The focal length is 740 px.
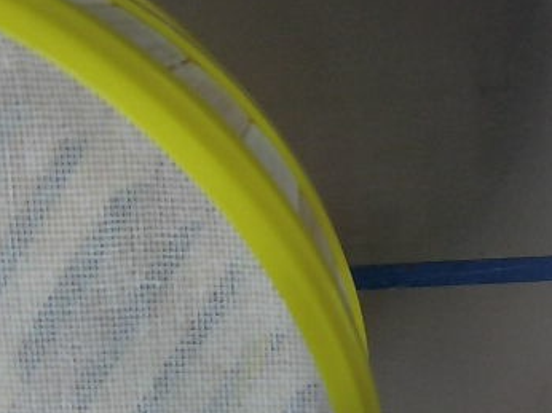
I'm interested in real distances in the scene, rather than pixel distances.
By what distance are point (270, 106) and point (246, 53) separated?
0.02 m

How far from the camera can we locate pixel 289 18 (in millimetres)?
261

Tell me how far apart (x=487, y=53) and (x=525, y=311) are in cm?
9.9

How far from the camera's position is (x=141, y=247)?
165mm

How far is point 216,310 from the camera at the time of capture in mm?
165

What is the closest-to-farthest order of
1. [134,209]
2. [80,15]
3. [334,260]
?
[80,15] < [334,260] < [134,209]

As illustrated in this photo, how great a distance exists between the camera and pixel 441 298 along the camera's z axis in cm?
28.3

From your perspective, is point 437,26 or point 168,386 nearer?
point 168,386

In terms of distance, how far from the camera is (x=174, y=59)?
0.404ft

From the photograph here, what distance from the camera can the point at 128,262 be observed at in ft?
0.55

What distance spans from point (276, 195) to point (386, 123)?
158 millimetres

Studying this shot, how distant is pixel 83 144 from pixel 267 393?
0.07 m

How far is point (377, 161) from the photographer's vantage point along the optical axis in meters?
0.27

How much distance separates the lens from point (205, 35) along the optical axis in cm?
26.5

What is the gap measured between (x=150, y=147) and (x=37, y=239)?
3.7 cm

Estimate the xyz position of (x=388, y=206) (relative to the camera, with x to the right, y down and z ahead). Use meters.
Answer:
(0.042, 0.000, 0.275)

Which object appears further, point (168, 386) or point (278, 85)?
point (278, 85)

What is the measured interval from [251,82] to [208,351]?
126mm

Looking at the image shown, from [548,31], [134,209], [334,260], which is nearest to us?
[334,260]

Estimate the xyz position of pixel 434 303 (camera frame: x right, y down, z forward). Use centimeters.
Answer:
(6.1, 3.7, 28.3)

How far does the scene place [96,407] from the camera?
18.0 centimetres

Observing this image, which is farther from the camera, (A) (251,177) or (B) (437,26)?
(B) (437,26)

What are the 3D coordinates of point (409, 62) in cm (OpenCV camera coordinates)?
(4.7, -5.1, 26.1)
